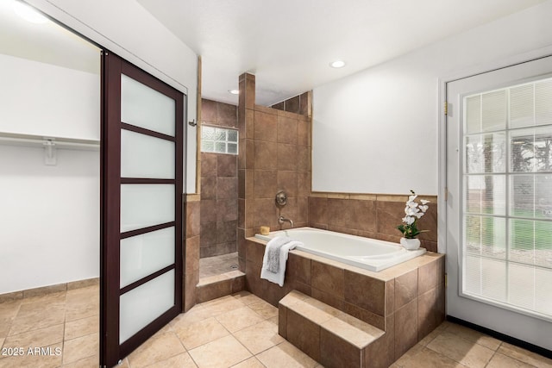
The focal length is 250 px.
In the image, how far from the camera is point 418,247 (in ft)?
7.97

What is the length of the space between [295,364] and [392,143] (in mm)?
2301

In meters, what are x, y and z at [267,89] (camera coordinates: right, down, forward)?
(-0.12, -1.38, 3.68)

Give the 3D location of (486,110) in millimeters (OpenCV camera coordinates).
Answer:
(1821, -633, 2188)

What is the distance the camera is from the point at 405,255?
223 cm

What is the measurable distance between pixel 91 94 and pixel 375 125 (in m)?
3.28

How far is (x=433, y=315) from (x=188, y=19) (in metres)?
3.27

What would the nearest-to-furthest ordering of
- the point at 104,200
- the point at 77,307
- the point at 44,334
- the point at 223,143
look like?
the point at 104,200 → the point at 44,334 → the point at 77,307 → the point at 223,143

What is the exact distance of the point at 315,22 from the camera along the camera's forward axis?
2139 millimetres

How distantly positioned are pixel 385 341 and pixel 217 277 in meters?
1.92

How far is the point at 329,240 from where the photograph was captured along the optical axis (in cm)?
322

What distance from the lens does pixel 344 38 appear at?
2355 mm

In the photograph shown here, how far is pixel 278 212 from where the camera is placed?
348cm

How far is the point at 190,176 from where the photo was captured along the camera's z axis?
2.60 metres

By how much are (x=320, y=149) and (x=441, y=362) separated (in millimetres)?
2587

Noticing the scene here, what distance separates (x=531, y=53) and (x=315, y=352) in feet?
9.07

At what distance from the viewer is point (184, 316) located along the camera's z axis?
2.44 metres

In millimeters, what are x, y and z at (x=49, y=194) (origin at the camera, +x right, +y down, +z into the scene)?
(-2478, 113, 2773)

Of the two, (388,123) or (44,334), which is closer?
(44,334)

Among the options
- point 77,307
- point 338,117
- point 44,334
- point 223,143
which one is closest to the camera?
point 44,334

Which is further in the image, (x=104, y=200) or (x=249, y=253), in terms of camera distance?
(x=249, y=253)

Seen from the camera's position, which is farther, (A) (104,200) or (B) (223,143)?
(B) (223,143)

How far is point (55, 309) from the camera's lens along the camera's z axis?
2.49m
